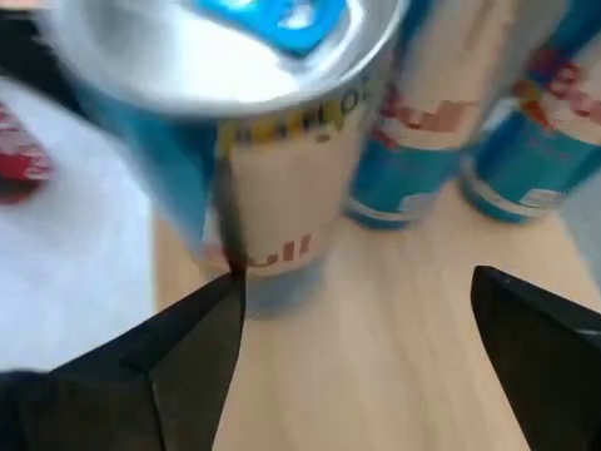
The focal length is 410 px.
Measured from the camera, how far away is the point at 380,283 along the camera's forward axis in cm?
17.9

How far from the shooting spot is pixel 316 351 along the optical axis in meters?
0.17

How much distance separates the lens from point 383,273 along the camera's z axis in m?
0.18

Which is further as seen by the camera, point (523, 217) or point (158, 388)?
point (523, 217)

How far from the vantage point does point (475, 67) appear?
10.1 centimetres

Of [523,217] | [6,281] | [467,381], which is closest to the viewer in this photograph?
[467,381]

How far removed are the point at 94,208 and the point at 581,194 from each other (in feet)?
5.06

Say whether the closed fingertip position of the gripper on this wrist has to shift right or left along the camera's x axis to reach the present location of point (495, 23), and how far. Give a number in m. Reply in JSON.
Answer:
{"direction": "right", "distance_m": 0.029}

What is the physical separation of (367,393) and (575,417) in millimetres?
102

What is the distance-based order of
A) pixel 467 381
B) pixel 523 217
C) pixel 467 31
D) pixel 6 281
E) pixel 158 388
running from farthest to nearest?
1. pixel 6 281
2. pixel 523 217
3. pixel 467 381
4. pixel 467 31
5. pixel 158 388

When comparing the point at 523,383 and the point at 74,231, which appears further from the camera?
the point at 74,231

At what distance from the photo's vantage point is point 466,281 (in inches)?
7.09

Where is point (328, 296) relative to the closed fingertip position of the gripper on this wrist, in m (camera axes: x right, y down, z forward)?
(-0.003, 0.012, 0.068)

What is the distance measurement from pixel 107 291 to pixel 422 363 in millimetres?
260

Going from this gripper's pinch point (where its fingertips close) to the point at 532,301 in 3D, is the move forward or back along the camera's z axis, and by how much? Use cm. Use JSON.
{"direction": "back", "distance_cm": 2.9}

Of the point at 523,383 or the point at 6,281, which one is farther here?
the point at 6,281

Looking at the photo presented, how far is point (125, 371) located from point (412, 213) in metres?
0.14

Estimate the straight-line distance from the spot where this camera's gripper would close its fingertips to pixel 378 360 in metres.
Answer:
0.07

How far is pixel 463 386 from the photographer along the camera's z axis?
16.1 cm

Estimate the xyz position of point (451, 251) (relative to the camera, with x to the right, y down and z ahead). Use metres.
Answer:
(0.071, 0.012, 0.186)

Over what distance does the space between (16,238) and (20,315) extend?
0.07m

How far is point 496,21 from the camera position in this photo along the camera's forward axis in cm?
9.0

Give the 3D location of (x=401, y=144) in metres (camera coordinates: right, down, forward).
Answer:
(0.035, -0.028, 0.138)

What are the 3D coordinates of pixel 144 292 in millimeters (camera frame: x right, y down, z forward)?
(-123, 53, 327)

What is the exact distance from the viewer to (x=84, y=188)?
0.37m

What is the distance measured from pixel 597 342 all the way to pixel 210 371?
0.231 ft

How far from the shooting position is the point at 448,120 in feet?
0.40
